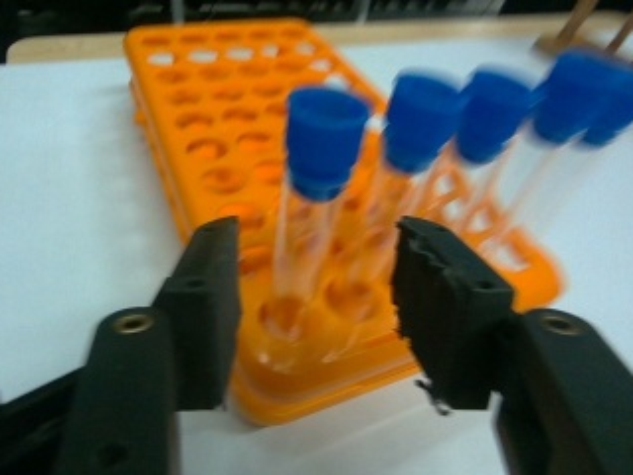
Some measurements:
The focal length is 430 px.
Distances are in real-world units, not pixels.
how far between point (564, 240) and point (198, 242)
236 mm.

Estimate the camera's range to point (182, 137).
187 mm.

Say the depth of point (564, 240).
258 mm.

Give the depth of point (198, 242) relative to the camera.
91 mm.

